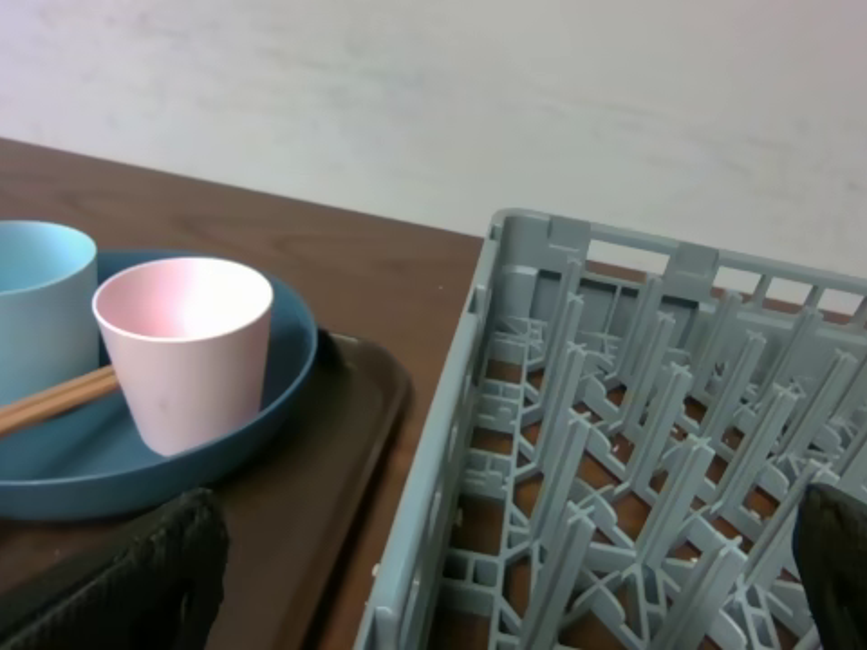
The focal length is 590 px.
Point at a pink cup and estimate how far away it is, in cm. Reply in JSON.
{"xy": [183, 307], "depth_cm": 30.6}
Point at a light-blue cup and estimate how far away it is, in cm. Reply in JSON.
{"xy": [9, 269], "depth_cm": 30.0}
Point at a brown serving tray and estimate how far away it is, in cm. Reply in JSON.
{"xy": [291, 497], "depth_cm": 29.2}
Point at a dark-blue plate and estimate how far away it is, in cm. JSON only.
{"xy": [29, 488], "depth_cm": 22.4}
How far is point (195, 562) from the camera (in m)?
0.087
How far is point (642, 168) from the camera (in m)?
0.572
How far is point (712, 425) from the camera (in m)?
0.364
